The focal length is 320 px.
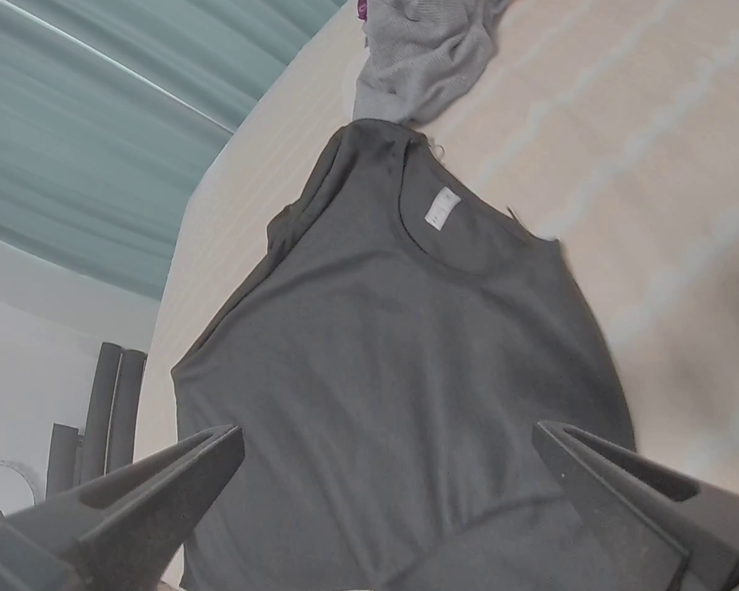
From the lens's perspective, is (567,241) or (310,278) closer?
(567,241)

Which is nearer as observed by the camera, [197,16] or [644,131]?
[644,131]

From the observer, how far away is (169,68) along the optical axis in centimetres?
108.4

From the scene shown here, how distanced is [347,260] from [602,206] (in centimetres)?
22.0

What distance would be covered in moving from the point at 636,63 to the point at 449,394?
0.28 metres

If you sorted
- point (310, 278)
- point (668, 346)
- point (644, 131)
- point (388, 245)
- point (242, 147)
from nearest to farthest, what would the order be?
point (668, 346)
point (644, 131)
point (388, 245)
point (310, 278)
point (242, 147)

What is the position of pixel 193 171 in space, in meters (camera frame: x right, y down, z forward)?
(-0.981, -0.667, 1.548)

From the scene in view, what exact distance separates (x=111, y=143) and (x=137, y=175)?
0.783 ft

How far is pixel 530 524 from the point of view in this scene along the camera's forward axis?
133mm

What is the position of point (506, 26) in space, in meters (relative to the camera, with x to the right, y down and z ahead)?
(0.149, -0.292, 0.258)

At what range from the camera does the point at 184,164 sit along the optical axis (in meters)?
1.50

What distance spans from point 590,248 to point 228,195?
2.719 ft

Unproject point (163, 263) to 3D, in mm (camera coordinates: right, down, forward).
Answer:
(-1497, -212, 2064)

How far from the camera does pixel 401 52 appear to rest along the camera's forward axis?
268mm

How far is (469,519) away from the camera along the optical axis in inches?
6.16

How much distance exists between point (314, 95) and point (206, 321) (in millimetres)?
509

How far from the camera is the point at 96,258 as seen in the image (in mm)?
1853

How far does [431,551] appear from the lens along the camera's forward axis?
0.536ft

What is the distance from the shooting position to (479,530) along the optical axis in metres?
0.15

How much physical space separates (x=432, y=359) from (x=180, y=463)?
16.9 cm

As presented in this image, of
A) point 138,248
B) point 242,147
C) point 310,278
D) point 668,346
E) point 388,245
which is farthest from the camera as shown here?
point 138,248

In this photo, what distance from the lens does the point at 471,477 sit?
16.5 centimetres

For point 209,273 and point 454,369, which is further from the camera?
point 209,273
